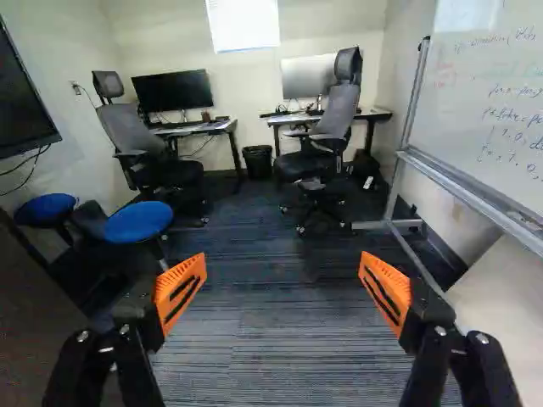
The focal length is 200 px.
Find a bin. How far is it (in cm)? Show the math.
Location: (257, 160)
Opposite edges: (257, 146), (257, 180)
Size in the image = 180 − 146 = 34 px
Actual size ≈ 42.4 cm
Depth = focal length × actual size ÷ size in the image = 200 × 42.4 ÷ 34 = 249.4 cm
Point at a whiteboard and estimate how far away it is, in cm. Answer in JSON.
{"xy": [493, 103], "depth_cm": 68.3}
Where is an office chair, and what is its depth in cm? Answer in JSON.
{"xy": [137, 127], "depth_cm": 167.4}
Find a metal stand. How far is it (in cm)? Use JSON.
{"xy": [412, 114], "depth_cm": 114.9}
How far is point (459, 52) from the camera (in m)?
0.801
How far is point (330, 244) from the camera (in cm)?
155.7
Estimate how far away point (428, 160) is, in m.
1.050
